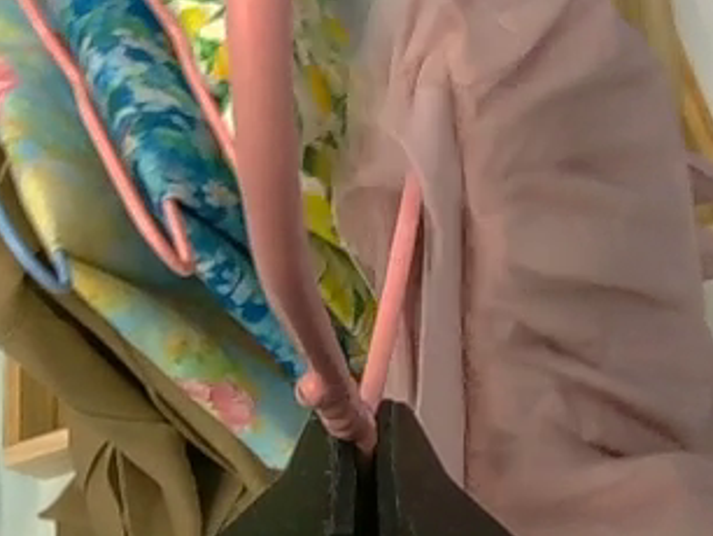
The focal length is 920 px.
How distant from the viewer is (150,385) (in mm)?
434

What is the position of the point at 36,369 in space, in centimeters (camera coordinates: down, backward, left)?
(4.3, -38.6, 13.5)

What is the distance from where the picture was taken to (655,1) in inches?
20.09

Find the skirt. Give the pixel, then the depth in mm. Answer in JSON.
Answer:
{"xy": [553, 266], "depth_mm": 231}

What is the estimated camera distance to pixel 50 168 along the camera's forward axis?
0.350 m

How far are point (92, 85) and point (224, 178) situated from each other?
0.248ft

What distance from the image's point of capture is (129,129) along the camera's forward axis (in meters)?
0.354

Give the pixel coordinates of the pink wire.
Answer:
(264, 82)

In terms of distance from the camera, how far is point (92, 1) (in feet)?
1.268

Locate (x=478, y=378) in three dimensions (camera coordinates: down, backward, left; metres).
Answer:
(0.027, -0.224, -0.030)

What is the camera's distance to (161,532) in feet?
1.809

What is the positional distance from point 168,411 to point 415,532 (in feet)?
1.250

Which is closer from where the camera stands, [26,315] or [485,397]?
[485,397]

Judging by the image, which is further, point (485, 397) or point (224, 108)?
point (224, 108)

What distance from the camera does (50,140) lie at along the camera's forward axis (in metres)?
0.363

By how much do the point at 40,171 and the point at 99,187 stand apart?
22 mm

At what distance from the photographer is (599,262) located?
23.7 cm

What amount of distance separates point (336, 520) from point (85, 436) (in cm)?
57.3

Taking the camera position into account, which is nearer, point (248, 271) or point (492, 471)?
point (492, 471)
